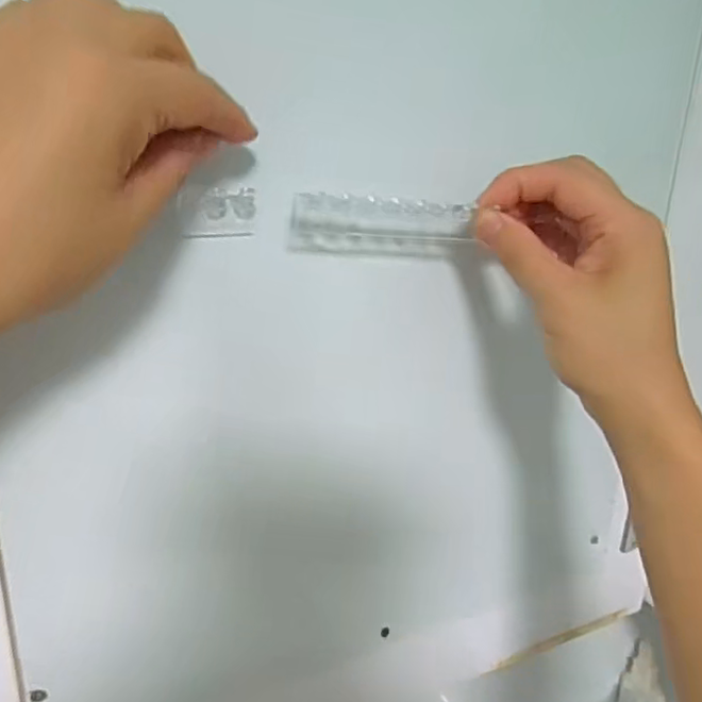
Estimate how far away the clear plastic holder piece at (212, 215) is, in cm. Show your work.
Endpoints: (177, 209), (256, 209)
Physical size ≈ 3.2 cm
Size in the image = 256 − 177 = 79 px
Focal length ≈ 640 px
Distance = focal length × physical size ÷ size in the image = 640 × 3.2 ÷ 79 = 25.9 cm
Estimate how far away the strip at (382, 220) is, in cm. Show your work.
Endpoints: (290, 220), (473, 232)
Physical size ≈ 8.5 cm
Size in the image = √((473 − 290)² + (232 − 220)²) = 183 px
Distance = focal length × physical size ÷ size in the image = 640 × 8.5 ÷ 183 = 29.7 cm
